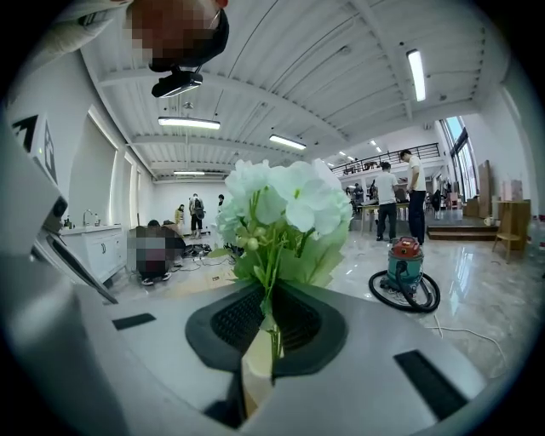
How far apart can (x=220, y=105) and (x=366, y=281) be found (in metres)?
3.497

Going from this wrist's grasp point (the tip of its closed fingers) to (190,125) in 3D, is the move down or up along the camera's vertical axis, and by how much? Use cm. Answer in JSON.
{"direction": "up", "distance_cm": 180.0}

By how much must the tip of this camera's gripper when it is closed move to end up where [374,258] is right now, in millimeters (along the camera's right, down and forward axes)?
(1442, 530, 1393)

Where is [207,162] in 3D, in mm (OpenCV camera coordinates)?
(-2513, -2127, 4483)

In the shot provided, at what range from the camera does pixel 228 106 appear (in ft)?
6.485

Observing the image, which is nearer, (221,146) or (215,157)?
(221,146)

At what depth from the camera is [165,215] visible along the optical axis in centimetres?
441.1

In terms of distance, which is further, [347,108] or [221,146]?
[221,146]

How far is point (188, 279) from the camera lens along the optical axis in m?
1.428

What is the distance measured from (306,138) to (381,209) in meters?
2.777

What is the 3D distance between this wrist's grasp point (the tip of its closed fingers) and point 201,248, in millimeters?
3159

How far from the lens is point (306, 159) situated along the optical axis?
4730 mm

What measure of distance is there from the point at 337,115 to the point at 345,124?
0.431 m

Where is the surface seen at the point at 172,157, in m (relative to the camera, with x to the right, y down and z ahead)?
(-3.440, -2.041, 3.575)

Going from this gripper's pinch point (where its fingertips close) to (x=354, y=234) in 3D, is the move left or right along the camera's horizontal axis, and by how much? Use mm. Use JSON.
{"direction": "right", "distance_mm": 2119}

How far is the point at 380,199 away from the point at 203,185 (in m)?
5.991

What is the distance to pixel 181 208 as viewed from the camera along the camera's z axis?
475.3 cm

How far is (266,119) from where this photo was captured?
100.25 inches

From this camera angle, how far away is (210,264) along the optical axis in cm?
196.5

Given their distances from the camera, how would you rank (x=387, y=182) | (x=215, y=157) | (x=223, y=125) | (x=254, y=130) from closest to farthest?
(x=387, y=182)
(x=223, y=125)
(x=254, y=130)
(x=215, y=157)

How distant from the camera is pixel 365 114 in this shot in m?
2.131

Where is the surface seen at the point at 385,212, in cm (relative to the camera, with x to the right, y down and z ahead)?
(215.5, -8.9, 200.5)

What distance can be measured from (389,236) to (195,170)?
21.081 ft

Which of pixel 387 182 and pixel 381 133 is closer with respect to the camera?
pixel 387 182

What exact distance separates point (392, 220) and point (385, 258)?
3.126ft

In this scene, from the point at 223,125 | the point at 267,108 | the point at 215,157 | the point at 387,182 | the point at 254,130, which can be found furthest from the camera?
the point at 215,157

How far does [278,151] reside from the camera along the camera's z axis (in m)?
4.191
